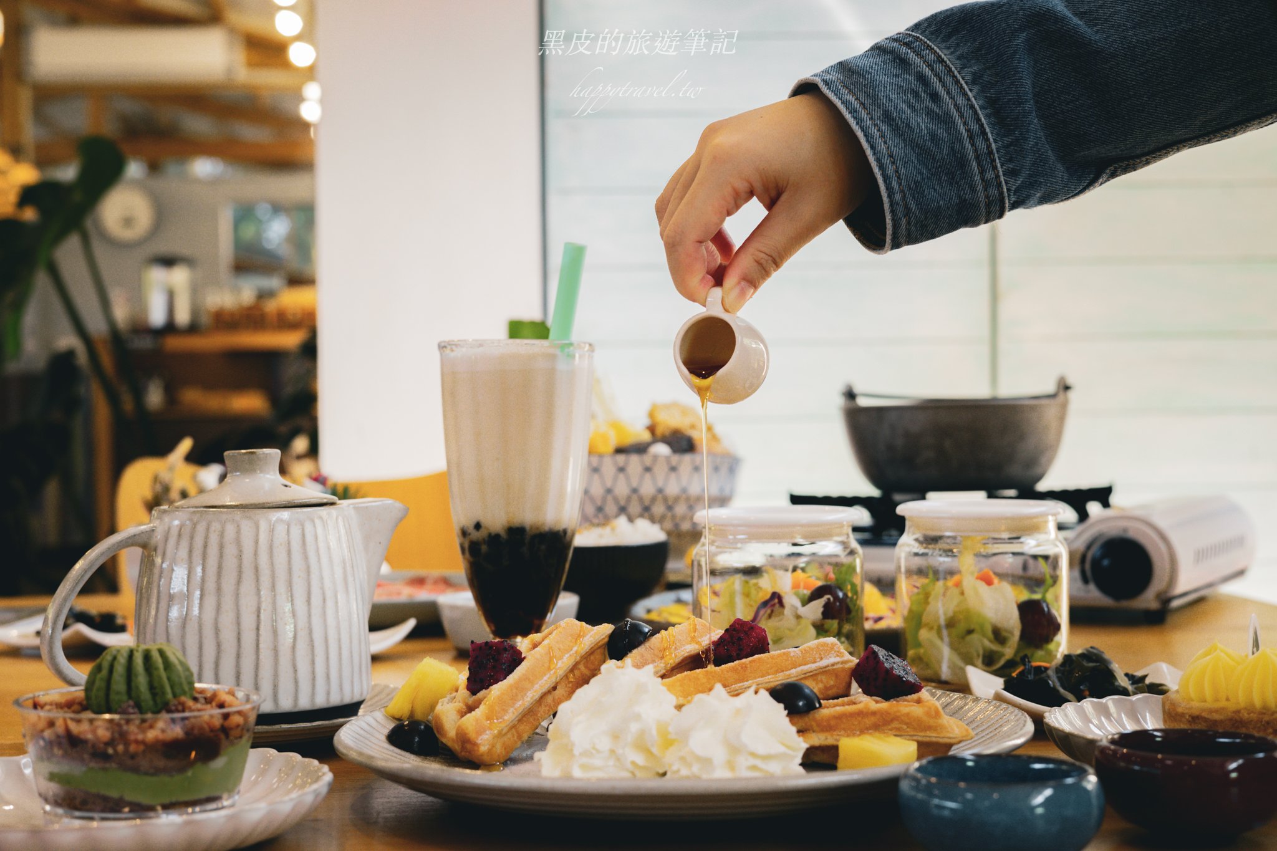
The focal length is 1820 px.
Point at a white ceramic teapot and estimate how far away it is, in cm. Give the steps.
Location: (252, 587)
Edges: (58, 590), (375, 582)
Size in the image = sqrt((375 - 58)**2 + (590 - 582)**2) = 317 px
Real size ~ 15.2 cm
Depth = focal length * real size / size in the image = 1820 * 15.2 / 317 = 87.3 cm
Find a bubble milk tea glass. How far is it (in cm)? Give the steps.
Location: (516, 470)
Edges: (514, 636), (516, 340)
Size in the image = sqrt((516 - 514)**2 + (636 - 340)**2) = 296 px
Real size ~ 15.8 cm
Depth = focal length * real size / size in the image = 1820 * 15.8 / 296 = 97.1 cm
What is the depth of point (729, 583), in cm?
106.4
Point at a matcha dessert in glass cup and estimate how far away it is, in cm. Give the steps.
Location: (139, 739)
Edges: (27, 747), (252, 731)
Size in the image = sqrt((252 - 27)**2 + (747 - 731)**2) = 226 px
Real size ~ 8.9 cm
Depth = focal length * real size / size in the image = 1820 * 8.9 / 226 = 71.7 cm
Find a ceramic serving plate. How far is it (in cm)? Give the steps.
Location: (655, 791)
Edges: (343, 755), (1028, 735)
Size in the image = sqrt((1028 - 343)**2 + (755 - 735)**2) = 685 px
Real size ~ 27.0 cm
Depth = focal length * real size / size in the image = 1820 * 27.0 / 685 = 71.7 cm
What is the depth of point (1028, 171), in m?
0.937
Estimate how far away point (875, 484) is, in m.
1.552
